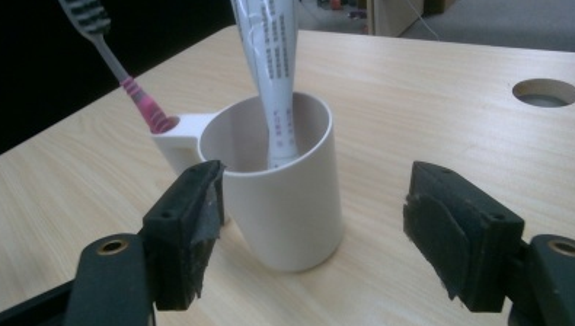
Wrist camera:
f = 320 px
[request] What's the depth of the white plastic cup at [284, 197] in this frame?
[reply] 161 mm.
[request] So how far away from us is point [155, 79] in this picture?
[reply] 509 mm.
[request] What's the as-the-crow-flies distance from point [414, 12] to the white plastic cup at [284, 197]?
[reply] 1996 mm.
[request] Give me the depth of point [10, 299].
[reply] 250 mm.
